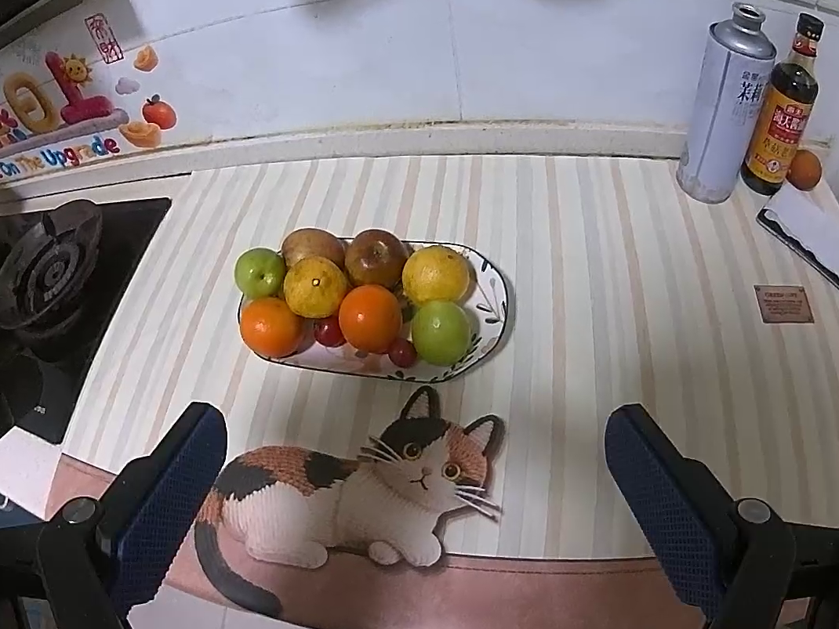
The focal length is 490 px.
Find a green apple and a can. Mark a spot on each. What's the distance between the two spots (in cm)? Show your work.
Green apple: at (439, 331), depth ≈ 40.7 cm
Can: at (728, 99), depth ≈ 40.6 cm
Difference in the image plane ≈ 38.4 cm
Depth difference = 40.7 − 40.6 = 0.1 cm
Straight-line distance = √(difference in the image plane² + depth difference²) = √(38.4² + 0.1²) = 38.4 cm
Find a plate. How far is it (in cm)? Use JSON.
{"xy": [492, 299], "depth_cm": 46.2}
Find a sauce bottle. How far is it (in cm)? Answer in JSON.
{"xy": [785, 117], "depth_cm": 41.8}
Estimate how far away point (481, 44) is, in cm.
50.6
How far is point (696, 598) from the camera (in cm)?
6.2
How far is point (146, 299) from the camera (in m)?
0.560
